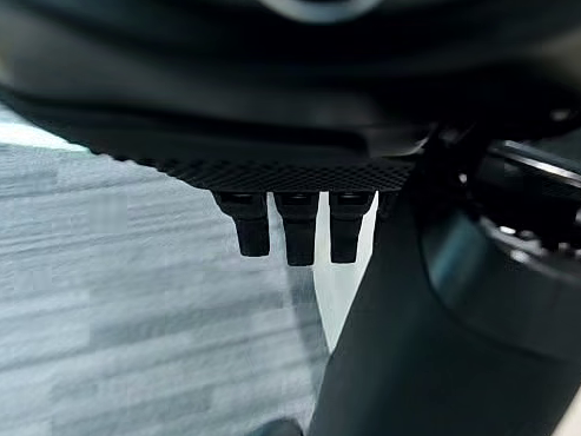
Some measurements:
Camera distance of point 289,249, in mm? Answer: 168 millimetres or so.
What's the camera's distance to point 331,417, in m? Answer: Its depth is about 0.096 metres.
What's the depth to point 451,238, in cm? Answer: Its depth is about 6.1 centimetres.
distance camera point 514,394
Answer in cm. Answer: The depth is 6.2 centimetres.
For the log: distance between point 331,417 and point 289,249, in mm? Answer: It's about 84 millimetres.
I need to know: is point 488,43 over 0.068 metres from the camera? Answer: No
